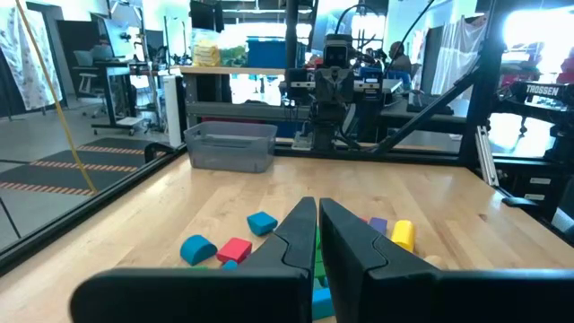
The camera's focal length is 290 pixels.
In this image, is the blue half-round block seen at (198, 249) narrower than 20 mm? No.
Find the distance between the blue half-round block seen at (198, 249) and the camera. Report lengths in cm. 35.8 cm.
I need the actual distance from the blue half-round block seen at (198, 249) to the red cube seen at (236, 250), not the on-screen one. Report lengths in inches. 1.9 in.
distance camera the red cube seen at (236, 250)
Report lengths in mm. 355 mm.
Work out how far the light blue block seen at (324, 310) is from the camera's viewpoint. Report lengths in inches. 11.3 in.
